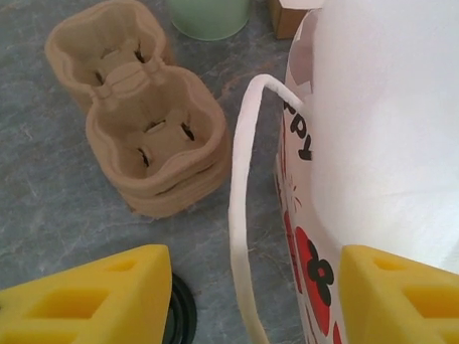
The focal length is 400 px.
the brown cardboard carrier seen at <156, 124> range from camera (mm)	368
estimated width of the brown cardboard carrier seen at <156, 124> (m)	0.10
